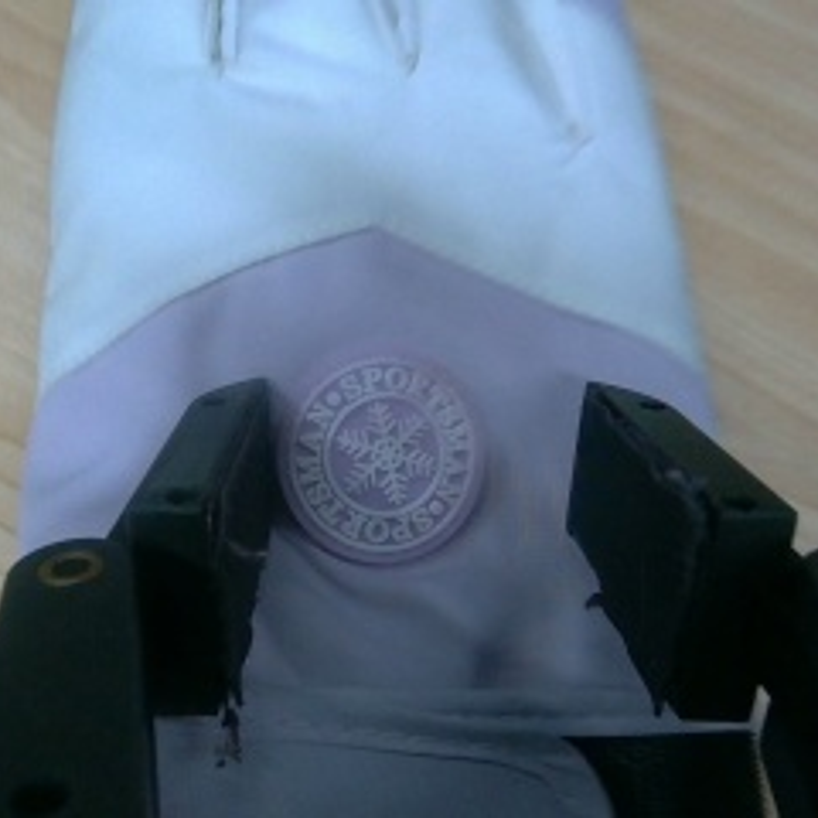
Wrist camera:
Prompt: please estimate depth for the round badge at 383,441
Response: 9.4 centimetres.

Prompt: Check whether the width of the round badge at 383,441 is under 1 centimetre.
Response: No.

